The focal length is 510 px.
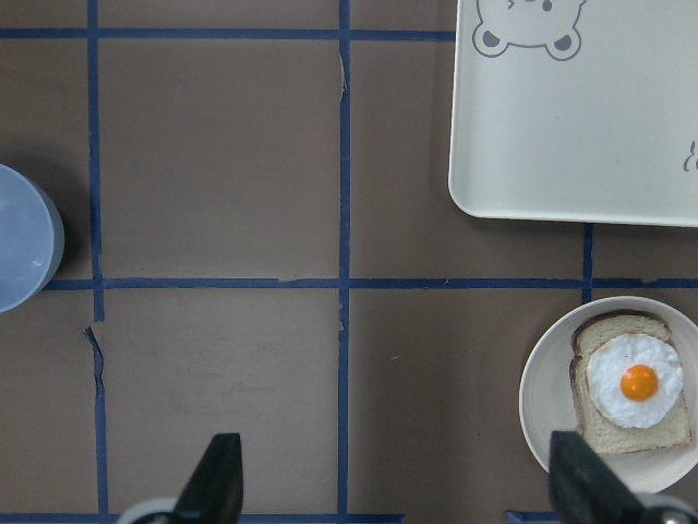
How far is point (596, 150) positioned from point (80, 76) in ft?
1.635

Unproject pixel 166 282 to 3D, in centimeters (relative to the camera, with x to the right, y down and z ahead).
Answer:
(-18.0, 1.8, 49.2)

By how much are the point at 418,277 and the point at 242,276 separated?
17.1 cm

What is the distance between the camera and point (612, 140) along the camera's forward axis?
48.9cm

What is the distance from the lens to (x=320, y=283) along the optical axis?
49.4 centimetres

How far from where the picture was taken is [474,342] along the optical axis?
1.641 feet

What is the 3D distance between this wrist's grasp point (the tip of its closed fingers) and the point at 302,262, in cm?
34.3

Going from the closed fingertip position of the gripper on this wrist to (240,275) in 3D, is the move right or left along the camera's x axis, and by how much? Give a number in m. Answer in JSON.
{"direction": "left", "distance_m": 0.121}

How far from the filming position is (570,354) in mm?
495

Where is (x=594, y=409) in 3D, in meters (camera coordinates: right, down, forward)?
(0.233, 0.140, 0.485)

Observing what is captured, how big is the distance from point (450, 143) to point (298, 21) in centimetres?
18.5

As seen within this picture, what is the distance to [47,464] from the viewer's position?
0.500 metres

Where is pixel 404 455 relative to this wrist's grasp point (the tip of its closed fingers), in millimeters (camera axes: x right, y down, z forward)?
(40, 134, 345)

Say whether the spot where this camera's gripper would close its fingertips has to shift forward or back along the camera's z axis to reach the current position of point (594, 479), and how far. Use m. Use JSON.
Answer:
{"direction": "back", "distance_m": 0.043}

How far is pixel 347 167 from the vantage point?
19.22 inches

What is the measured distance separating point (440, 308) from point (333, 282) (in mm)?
108

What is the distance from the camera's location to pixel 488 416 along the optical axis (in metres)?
0.505

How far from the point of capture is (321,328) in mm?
497

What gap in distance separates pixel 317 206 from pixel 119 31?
0.818ft

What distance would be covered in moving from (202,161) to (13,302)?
0.212 meters

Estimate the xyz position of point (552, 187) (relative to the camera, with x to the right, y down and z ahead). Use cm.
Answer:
(19.4, -7.5, 49.0)

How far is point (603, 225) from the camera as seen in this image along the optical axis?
19.53 inches
